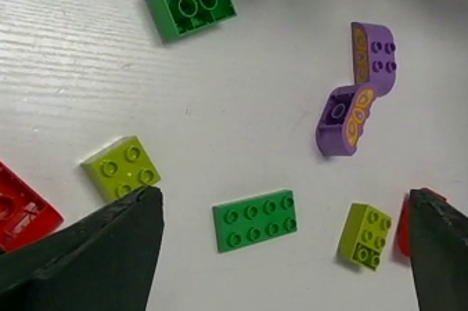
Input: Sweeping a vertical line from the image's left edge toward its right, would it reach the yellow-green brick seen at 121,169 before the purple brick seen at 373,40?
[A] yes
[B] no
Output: [A] yes
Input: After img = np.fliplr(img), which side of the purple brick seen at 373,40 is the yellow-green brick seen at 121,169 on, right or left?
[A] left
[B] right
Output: [B] right
